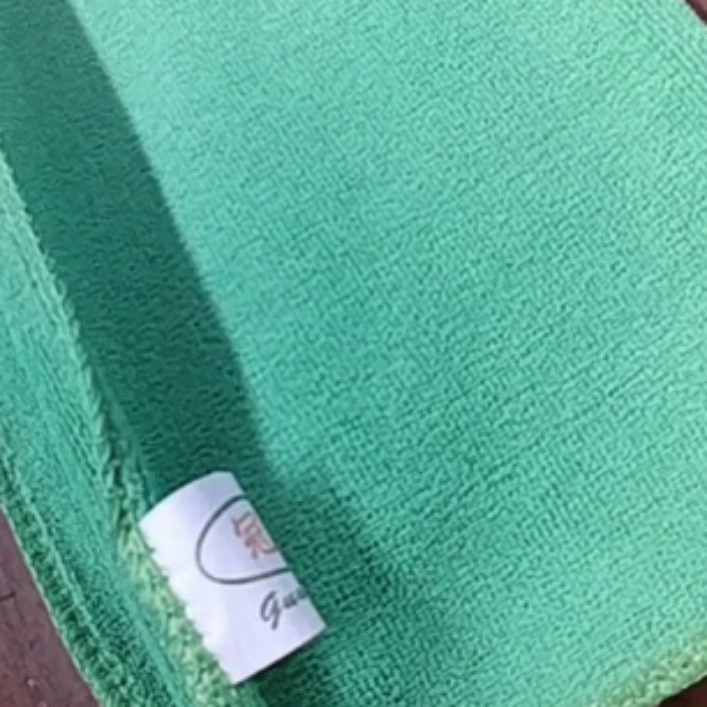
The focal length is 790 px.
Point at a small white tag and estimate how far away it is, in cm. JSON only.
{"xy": [213, 548], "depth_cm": 10.3}
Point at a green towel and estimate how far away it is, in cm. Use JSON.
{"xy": [331, 179], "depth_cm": 12.5}
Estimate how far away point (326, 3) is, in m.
0.13
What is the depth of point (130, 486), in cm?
12.9
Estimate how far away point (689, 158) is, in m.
0.10
